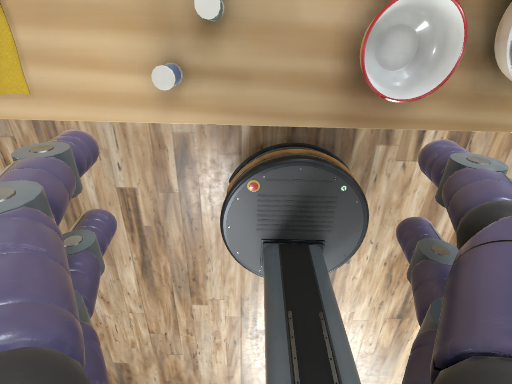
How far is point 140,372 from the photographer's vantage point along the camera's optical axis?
2063 mm

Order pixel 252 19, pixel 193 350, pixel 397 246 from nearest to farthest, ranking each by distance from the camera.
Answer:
pixel 252 19 → pixel 397 246 → pixel 193 350

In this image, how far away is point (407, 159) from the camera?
1293 millimetres

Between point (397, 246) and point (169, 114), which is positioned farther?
point (397, 246)

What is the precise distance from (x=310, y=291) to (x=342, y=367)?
0.823 feet

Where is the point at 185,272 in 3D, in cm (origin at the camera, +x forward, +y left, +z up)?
(161.7, 39.1, -44.7)

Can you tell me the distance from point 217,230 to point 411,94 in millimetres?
1220

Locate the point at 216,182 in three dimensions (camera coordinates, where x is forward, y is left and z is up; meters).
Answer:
(1.354, 0.184, 0.044)

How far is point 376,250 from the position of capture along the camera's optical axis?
5.032ft

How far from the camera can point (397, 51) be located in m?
0.38

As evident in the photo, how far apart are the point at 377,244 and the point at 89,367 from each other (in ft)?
5.25

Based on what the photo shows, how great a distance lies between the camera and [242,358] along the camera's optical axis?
1.98m

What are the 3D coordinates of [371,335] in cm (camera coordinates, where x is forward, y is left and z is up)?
(185.5, -73.6, -91.4)

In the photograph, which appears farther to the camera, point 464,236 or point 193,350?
point 193,350

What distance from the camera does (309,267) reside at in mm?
1053

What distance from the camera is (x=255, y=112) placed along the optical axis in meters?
0.43

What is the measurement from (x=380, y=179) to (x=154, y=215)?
1.09 metres

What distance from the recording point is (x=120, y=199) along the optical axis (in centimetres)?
140.1

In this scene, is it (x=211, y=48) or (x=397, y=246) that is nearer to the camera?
(x=211, y=48)

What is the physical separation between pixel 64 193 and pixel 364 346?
221.2cm

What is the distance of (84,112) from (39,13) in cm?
12.8

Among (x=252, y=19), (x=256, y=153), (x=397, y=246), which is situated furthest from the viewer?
(x=397, y=246)

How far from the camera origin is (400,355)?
1.95 meters
